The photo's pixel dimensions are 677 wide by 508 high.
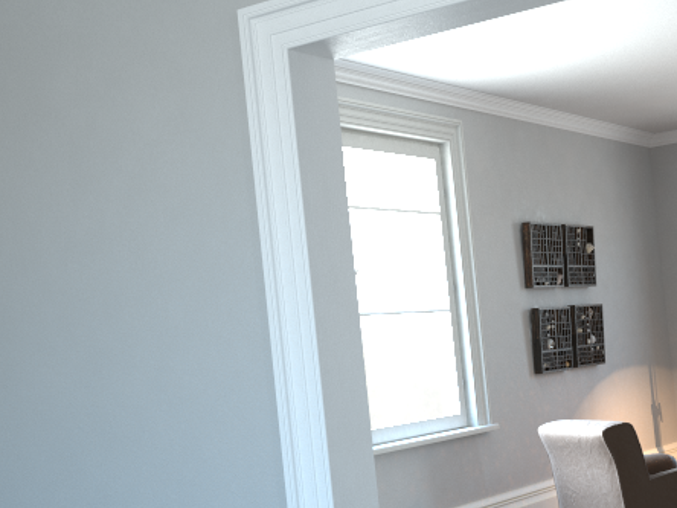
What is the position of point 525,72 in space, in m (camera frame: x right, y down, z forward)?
(1.05, -1.01, 7.72)

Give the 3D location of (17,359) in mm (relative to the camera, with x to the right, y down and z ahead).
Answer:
(-1021, 335, 4277)

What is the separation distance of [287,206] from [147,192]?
1.71ft

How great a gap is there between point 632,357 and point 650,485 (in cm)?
341

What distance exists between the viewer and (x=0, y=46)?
14.2ft

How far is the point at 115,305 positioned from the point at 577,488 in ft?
12.0

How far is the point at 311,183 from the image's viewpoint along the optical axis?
370 centimetres

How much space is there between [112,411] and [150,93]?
3.12 ft

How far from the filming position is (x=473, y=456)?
7706 mm

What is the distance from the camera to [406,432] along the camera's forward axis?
720 centimetres

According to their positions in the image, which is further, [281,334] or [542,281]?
[542,281]

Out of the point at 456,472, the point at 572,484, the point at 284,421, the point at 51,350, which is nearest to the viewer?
the point at 284,421

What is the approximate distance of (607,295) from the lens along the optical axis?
9.63 meters

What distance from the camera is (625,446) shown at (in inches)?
257

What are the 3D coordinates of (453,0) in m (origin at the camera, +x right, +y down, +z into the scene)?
(0.28, -0.62, 3.41)

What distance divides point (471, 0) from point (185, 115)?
3.10 ft

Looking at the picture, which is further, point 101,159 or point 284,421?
point 101,159

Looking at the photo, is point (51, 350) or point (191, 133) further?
point (51, 350)

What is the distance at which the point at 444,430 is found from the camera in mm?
7587

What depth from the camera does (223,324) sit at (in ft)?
12.5

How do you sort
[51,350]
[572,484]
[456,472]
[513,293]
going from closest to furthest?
[51,350]
[572,484]
[456,472]
[513,293]

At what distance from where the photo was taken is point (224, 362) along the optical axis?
3.81 m

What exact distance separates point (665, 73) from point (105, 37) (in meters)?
4.91
